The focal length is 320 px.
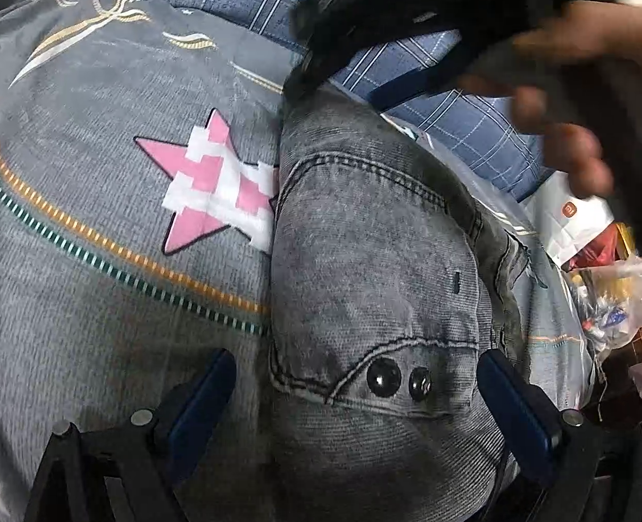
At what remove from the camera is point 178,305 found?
0.415ft

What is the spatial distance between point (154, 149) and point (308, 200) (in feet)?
0.30

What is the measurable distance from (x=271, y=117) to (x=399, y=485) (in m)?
0.24

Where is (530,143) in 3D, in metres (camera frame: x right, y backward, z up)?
(0.426, -0.520, 0.248)

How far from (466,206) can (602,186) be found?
0.12m

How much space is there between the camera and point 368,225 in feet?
0.47

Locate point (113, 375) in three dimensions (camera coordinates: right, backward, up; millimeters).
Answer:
(-80, -96, -42)

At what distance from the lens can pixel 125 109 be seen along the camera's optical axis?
148 millimetres

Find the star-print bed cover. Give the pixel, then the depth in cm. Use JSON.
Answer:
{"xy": [97, 272], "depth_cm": 10.9}

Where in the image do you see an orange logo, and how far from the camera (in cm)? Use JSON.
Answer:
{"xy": [569, 210], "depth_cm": 54.1}

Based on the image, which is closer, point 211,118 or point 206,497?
point 206,497

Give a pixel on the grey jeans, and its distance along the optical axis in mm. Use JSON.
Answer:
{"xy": [381, 282], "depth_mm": 132}

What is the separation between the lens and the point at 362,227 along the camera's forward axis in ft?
0.47

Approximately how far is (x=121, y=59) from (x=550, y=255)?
77.6 centimetres

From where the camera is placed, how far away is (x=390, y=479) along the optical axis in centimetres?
9.5

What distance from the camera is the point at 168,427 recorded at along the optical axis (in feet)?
0.22

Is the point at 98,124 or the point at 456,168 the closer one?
the point at 98,124

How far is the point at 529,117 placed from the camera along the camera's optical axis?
0.10 metres

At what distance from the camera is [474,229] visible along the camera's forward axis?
203 mm
